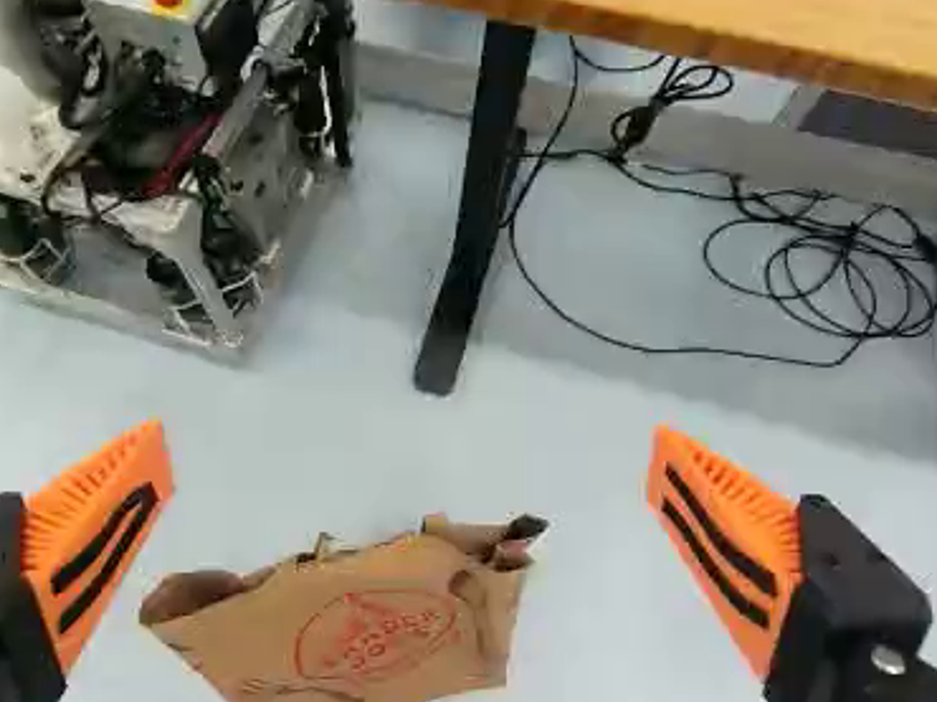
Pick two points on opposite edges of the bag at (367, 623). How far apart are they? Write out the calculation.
Real size ≈ 32.6 cm
Opposite edges: (187, 665), (523, 588)
Size in pixels = sqrt((523 - 187)^2 + (665 - 588)^2) = 345 px
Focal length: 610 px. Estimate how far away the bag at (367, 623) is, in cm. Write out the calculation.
Depth = focal length * real size / size in pixels = 610 * 32.6 / 345 = 57.6 cm
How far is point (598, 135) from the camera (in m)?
1.173
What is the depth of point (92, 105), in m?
0.664
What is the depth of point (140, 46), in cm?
66.4
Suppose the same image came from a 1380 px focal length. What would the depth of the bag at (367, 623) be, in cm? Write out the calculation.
Depth = focal length * real size / size in pixels = 1380 * 32.6 / 345 = 130.4 cm
